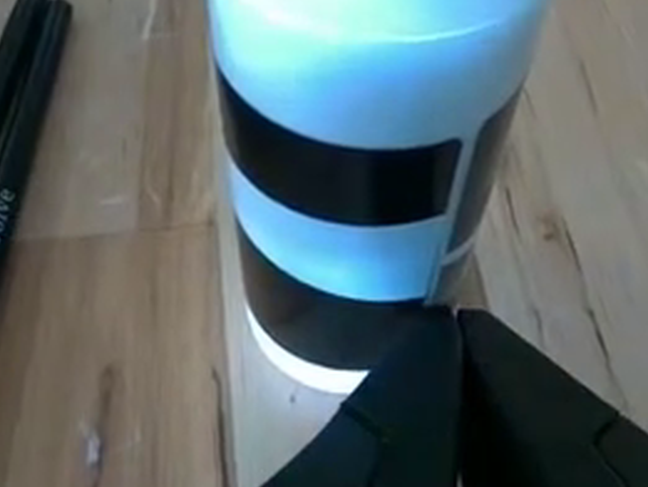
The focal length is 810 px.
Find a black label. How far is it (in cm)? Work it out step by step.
Position in the image: (341, 175)
Edge pixels: (225, 131), (449, 197)
Size in pixels = √((449 − 225)² + (197 − 131)²) = 234 px
Real size ≈ 2.5 cm
Depth = focal length × real size / size in pixels = 810 × 2.5 / 234 = 8.7 cm
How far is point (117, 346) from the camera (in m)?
0.13
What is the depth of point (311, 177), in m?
0.08
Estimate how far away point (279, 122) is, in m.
0.08
